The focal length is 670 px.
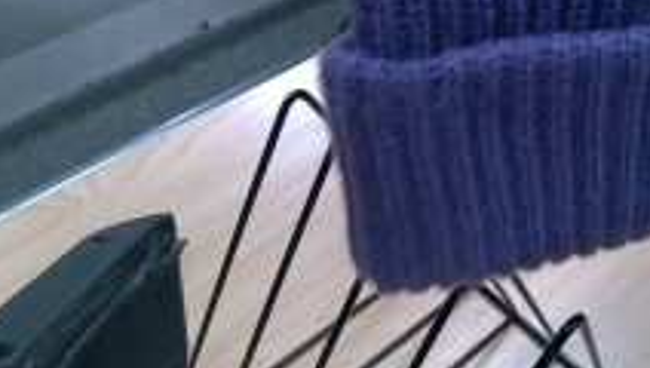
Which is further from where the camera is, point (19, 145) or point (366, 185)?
point (19, 145)

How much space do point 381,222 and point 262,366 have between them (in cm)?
24.1

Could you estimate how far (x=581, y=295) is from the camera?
14.77 inches

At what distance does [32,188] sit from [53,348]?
1273 mm

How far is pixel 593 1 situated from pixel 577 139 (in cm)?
2.6

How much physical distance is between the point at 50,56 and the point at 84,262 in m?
1.549

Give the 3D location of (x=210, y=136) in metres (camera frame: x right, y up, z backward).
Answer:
(-0.079, 0.033, -0.478)

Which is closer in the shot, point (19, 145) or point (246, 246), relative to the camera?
point (246, 246)

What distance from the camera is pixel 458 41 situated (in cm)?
12.0

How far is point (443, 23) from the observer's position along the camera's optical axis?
0.392ft

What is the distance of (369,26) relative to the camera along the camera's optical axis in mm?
122

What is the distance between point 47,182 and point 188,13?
552 mm

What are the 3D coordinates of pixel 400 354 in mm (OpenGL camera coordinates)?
(41, -92, -356)

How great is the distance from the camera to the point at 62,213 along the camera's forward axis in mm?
435

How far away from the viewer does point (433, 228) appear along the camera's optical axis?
136 millimetres

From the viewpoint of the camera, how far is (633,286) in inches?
14.86

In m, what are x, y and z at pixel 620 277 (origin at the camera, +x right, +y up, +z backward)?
(0.178, -0.056, -0.382)

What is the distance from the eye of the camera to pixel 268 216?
0.427 metres

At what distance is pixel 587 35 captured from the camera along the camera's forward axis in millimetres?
118

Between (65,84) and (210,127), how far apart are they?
1061 millimetres

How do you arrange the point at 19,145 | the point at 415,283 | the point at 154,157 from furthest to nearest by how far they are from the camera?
the point at 19,145 → the point at 154,157 → the point at 415,283

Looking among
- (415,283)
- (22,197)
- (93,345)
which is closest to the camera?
(93,345)
